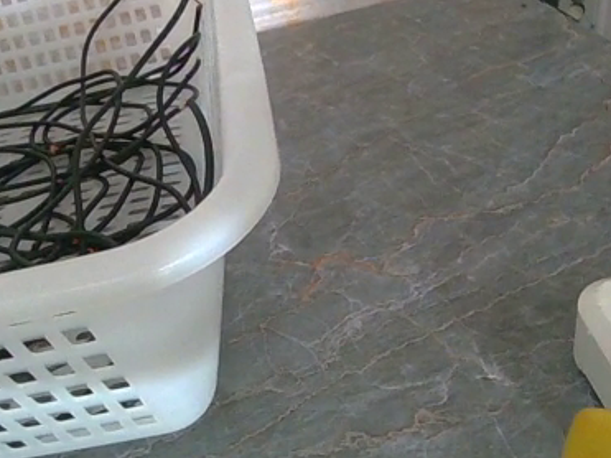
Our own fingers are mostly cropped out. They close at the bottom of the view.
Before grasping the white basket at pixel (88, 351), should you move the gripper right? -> no
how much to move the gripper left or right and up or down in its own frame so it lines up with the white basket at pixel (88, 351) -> left 3.7 cm / down 2.8 cm
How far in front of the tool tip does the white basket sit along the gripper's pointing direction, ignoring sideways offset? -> 5.4 cm
